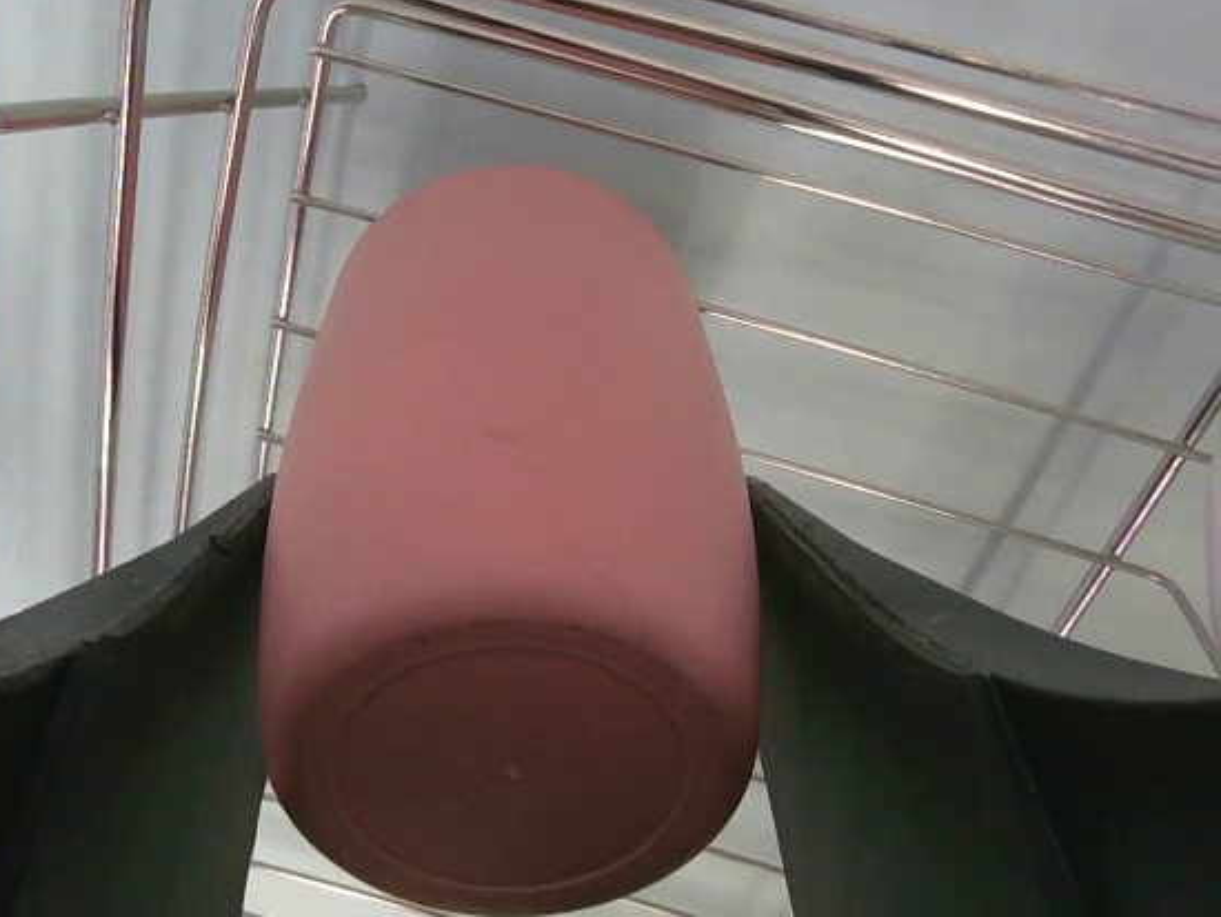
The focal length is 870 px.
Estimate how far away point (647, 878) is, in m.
0.103
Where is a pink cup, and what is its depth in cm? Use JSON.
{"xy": [507, 656], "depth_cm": 8.6}
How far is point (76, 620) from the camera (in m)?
0.082
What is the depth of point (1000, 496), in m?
0.218
